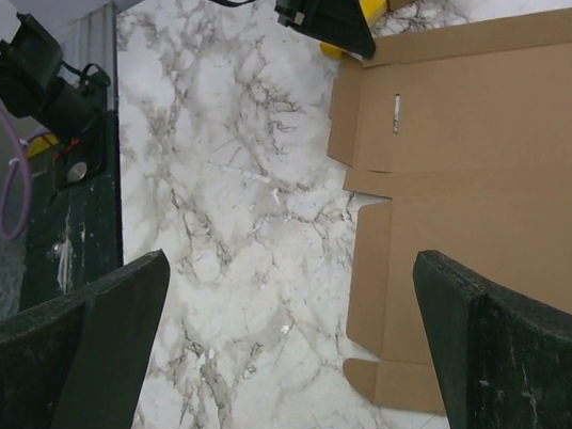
Question: Pixel [105, 381] is how far from pixel [490, 239] (millimeters)? Digits only.
Answer: 288

Question: How far from the camera would you say pixel [425, 354] is (millimeters)? Digits only.
Answer: 293

Question: distance camera pixel [105, 381]
Use millimeters. Digits only.
Answer: 105

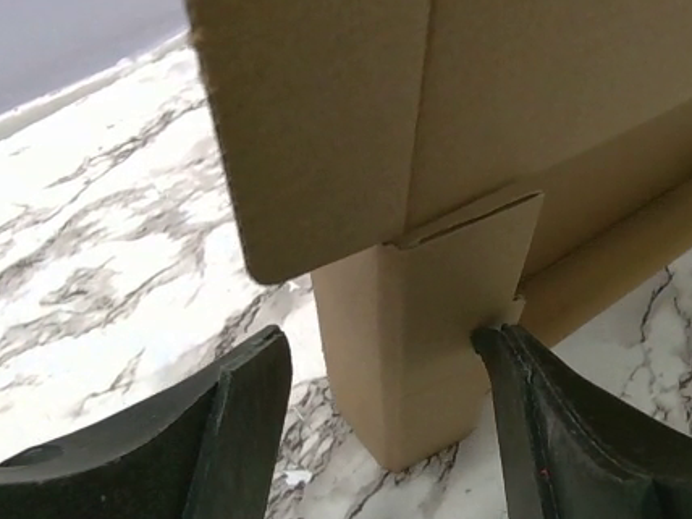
Question: Pixel [227, 15] is how far from pixel [283, 99] (millimeters)? Digits only.
Answer: 13

Question: How far from the camera would you say pixel [227, 15] is (millimeters)? Digits only.
Answer: 64

Question: distance camera pixel [283, 99]
Use millimeters. Digits only.
Answer: 75

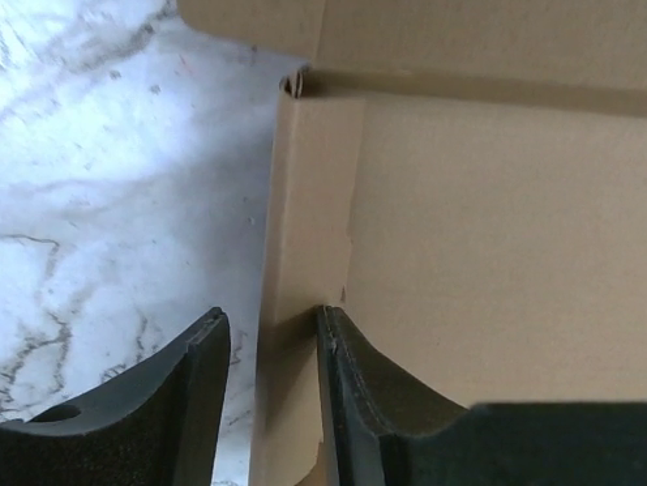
Question: Pixel [255, 94] is how far from pixel [84, 21] (millimeters)? Digits only.
Answer: 49

Question: How far from the camera would you say pixel [348, 425] is (millimeters)? Digits only.
Answer: 65

Question: distance camera pixel [5, 163]
Use millimeters. Digits only.
Answer: 136

